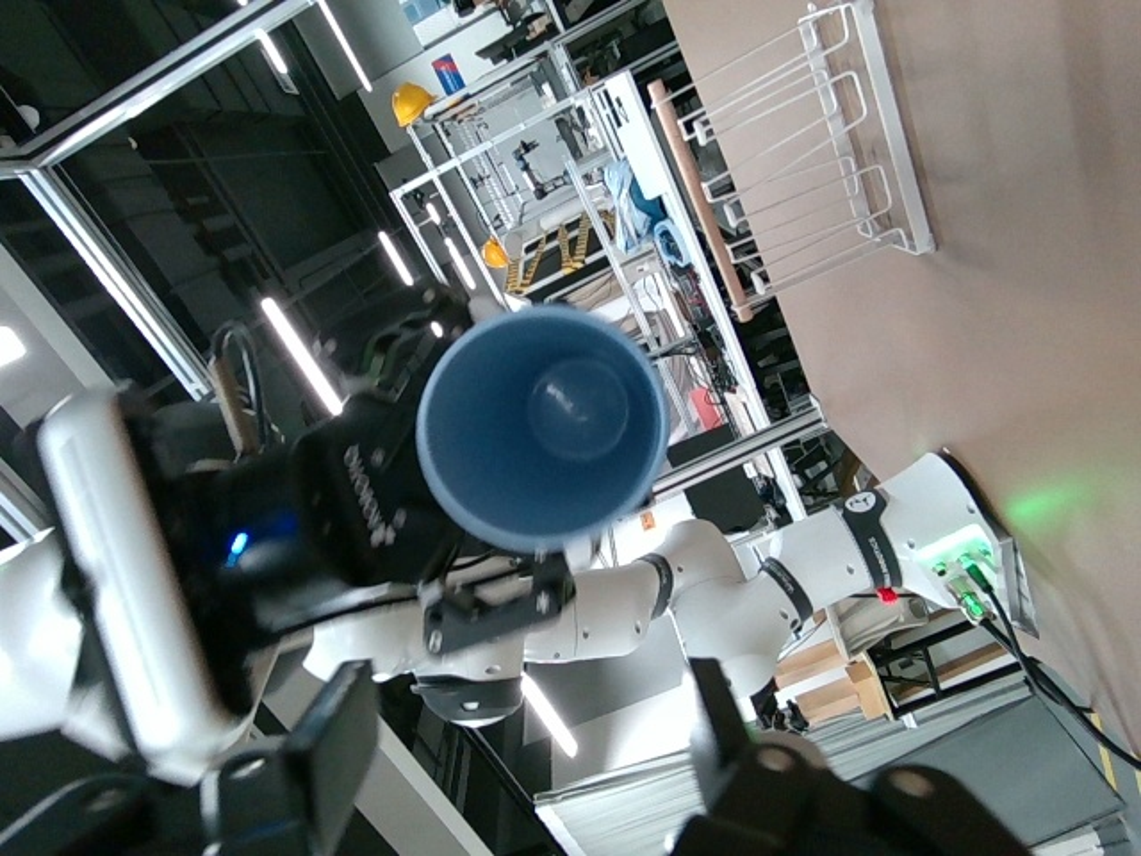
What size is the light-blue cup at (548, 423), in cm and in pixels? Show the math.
Physical size ≈ 7.2 cm
Opposite edges: (427, 476), (657, 376)
Apparent size = sqrt((657 - 427)^2 + (476 - 376)^2) = 251 px
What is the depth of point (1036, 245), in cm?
50.4
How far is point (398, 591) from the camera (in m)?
0.23
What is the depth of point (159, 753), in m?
0.19
